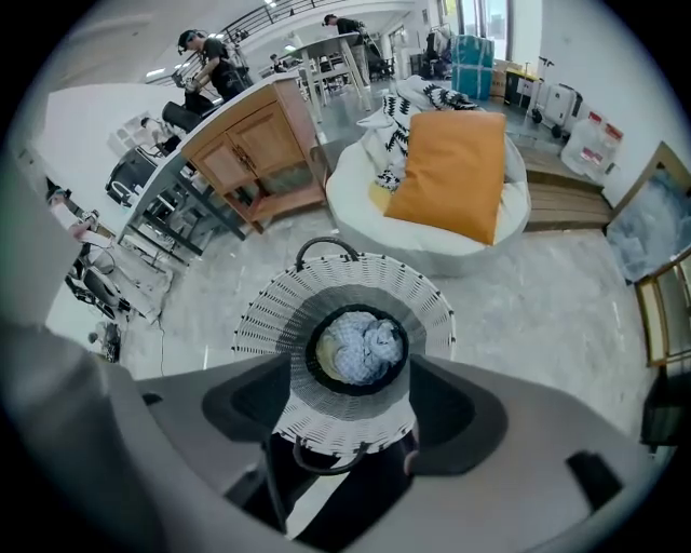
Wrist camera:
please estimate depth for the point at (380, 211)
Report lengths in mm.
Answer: around 668 mm
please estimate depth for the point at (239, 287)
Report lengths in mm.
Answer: around 970 mm
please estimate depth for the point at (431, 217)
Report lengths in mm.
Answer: around 518 mm
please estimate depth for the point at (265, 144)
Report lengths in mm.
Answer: around 561 mm
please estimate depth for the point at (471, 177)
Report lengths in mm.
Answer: around 396 mm
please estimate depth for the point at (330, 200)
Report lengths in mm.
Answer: around 738 mm
